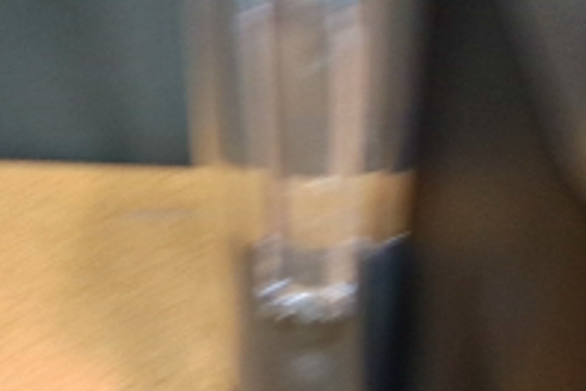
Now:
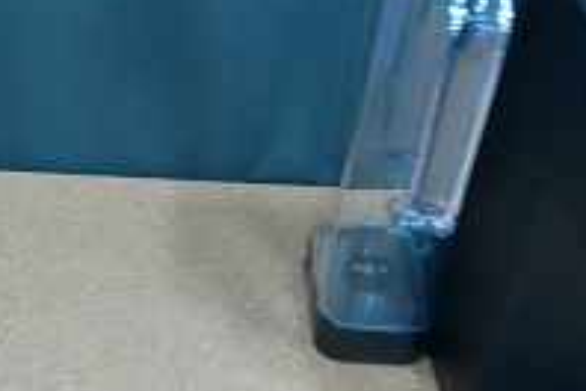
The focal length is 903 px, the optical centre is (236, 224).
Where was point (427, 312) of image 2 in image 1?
[384, 383]
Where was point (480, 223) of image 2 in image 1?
[432, 280]
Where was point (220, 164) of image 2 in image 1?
[159, 144]
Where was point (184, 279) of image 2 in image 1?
[75, 313]
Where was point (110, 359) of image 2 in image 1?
out of view
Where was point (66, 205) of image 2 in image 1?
out of view
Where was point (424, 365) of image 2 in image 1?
out of view
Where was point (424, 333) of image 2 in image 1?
out of view
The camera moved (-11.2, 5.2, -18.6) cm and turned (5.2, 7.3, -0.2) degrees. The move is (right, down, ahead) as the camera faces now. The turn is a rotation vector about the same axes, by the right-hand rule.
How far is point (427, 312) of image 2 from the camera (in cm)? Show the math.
Same point in image 1: (384, 383)
Lens distortion: small
Corrected for the turn = (384, 383) rotated by (-5.2, -7.3, 0.2) degrees = (269, 467)
Parallax in x = 269 - 427 = -158 px
Pixels from centre = 269 - 236 = 33 px
Depth = (focal length · move right - pixels from centre · move ahead) / parallax = (903 · (-11.2) - 33 · (-18.6)) / (-158) = (-10113.6 - (-613.8)) / (-158) = -9499.8 / (-158) = 60.1 cm
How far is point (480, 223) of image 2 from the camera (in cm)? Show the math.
Same point in image 1: (432, 280)
Lens distortion: small
Corrected for the turn = (432, 280) rotated by (-5.2, -7.3, 0.2) degrees = (315, 362)
Parallax in x = 315 - 480 = -165 px
Pixels from centre = 315 - 236 = 79 px
Depth = (focal length · move right - pixels from centre · move ahead) / parallax = (903 · (-11.2) - 79 · (-18.6)) / (-165) = (-10113.6 - (-1469.4)) / (-165) = -8644.2 / (-165) = 52.4 cm
